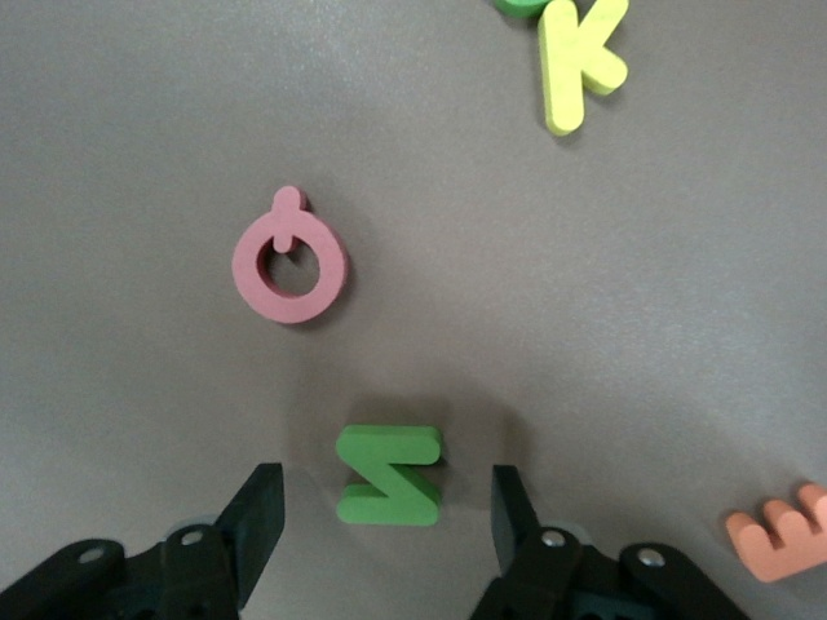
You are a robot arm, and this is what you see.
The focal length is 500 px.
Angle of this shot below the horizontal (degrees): 81°
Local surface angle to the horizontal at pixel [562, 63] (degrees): 4°
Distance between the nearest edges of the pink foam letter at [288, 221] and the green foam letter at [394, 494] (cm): 3.4 centimeters
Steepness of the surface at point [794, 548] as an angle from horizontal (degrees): 1°
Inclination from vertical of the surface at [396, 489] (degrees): 87°
